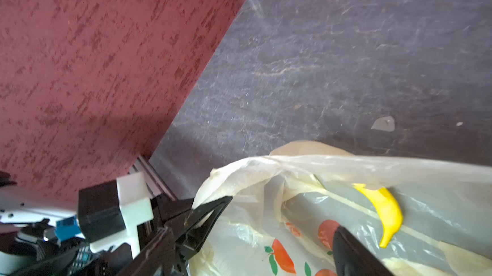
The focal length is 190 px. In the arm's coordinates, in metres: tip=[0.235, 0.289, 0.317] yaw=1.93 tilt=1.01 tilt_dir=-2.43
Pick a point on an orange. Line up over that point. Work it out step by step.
Orange: pixel (283, 259)
Spot straight below the gripper: (333, 232)
Gap right in the image ≈ -0.061 m
Gap up in the image ≈ -0.033 m
Image right, in the arm's axes = (cos(yaw), sin(yaw)) = (cos(1.93), sin(1.93)) = (-0.352, 0.936)
Image up, in the arm's axes = (-sin(yaw), cos(yaw)) = (-0.936, -0.352)
Move = gap right × image right + gap up × image up = -0.061 × (-0.352, 0.936) + (-0.033) × (-0.936, -0.352) = (0.052, -0.045) m
Goal = tip + move = (0.235, 0.289) + (0.052, -0.045) = (0.287, 0.244) m
Length of the move = √(0.052² + (-0.045)²) = 0.069 m
Lined up before the move (within 0.02 m)? 0.069 ≥ 0.02, so no
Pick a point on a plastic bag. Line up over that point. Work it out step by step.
Plastic bag: pixel (460, 235)
Spot straight below the gripper: (333, 232)
Gap right in the image ≈ 0.166 m
Gap up in the image ≈ -0.004 m
Image right, in the arm's axes = (cos(yaw), sin(yaw)) = (cos(1.93), sin(1.93)) = (-0.352, 0.936)
Image up, in the arm's axes = (-sin(yaw), cos(yaw)) = (-0.936, -0.352)
Move = gap right × image right + gap up × image up = 0.166 × (-0.352, 0.936) + (-0.004) × (-0.936, -0.352) = (-0.055, 0.157) m
Goal = tip + move = (0.235, 0.289) + (-0.055, 0.157) = (0.180, 0.446) m
Length of the move = √((-0.055)² + 0.157²) = 0.166 m
Lined up before the move (within 0.02 m)? 0.166 ≥ 0.02, so no
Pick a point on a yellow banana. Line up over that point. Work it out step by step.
Yellow banana: pixel (381, 198)
Spot straight below the gripper: (333, 232)
Gap right in the image ≈ 0.083 m
Gap up in the image ≈ 0.044 m
Image right, in the arm's axes = (cos(yaw), sin(yaw)) = (cos(1.93), sin(1.93)) = (-0.352, 0.936)
Image up, in the arm's axes = (-sin(yaw), cos(yaw)) = (-0.936, -0.352)
Move = gap right × image right + gap up × image up = 0.083 × (-0.352, 0.936) + 0.044 × (-0.936, -0.352) = (-0.070, 0.062) m
Goal = tip + move = (0.235, 0.289) + (-0.070, 0.062) = (0.165, 0.351) m
Length of the move = √((-0.070)² + 0.062²) = 0.094 m
Lined up before the move (within 0.02 m)? 0.094 ≥ 0.02, so no
